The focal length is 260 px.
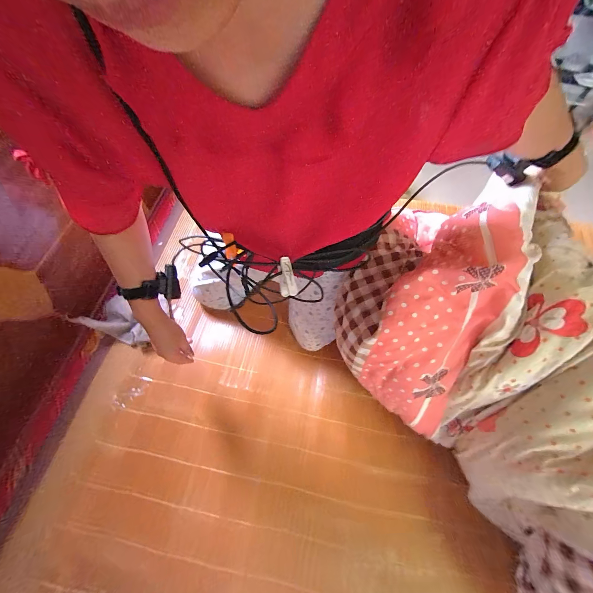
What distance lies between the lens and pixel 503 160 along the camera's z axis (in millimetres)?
437

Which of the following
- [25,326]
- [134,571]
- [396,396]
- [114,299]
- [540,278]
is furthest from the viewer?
[114,299]

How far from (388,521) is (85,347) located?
35.11 inches

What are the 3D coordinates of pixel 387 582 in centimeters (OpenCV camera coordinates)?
(19.1, 60.0, 54.8)

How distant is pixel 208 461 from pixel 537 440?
24.98 inches

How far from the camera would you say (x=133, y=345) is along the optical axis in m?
0.722

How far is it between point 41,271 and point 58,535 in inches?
23.13

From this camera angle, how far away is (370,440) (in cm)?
66.4

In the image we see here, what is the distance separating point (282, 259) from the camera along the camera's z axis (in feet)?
1.230

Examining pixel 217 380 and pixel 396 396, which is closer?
pixel 396 396

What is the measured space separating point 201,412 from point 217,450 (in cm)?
10.6

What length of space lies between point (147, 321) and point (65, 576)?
0.541 metres

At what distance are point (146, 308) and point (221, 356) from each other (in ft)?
1.047

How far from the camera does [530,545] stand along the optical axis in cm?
49.2

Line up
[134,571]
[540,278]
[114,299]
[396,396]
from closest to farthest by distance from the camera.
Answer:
[540,278]
[396,396]
[134,571]
[114,299]

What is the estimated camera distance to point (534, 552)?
48.6 cm

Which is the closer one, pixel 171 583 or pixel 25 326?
pixel 171 583

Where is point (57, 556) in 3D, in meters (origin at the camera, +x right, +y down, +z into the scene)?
(-0.485, 0.527, 0.529)

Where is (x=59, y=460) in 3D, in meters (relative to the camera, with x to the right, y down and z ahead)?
(-0.551, 0.380, 0.605)

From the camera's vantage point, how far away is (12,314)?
0.598 m

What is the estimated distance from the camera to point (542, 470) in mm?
372

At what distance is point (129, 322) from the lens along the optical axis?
0.734 meters

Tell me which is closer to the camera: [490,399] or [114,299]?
[490,399]
